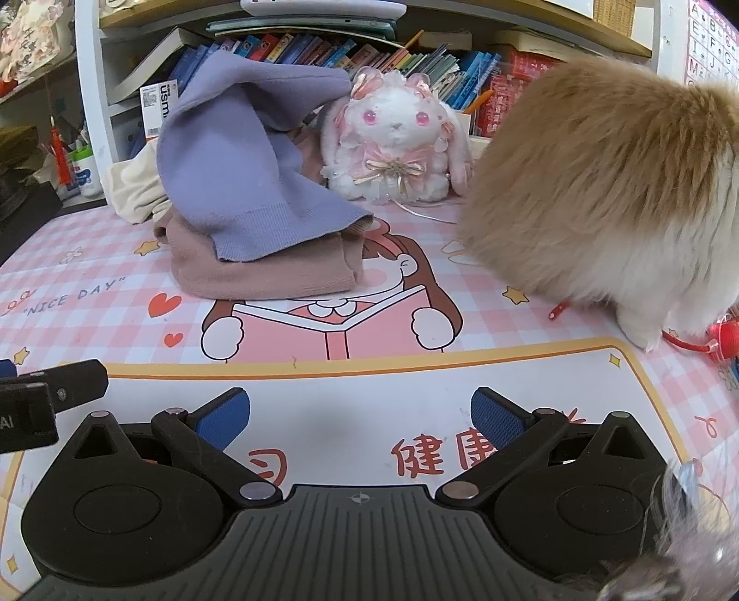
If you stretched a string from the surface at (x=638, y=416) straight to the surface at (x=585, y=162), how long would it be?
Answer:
~200 millimeters
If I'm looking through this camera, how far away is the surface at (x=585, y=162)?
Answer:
The depth is 206 millimeters.
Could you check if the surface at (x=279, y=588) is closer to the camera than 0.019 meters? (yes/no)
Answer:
No.
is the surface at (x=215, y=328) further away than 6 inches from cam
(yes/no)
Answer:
Yes.
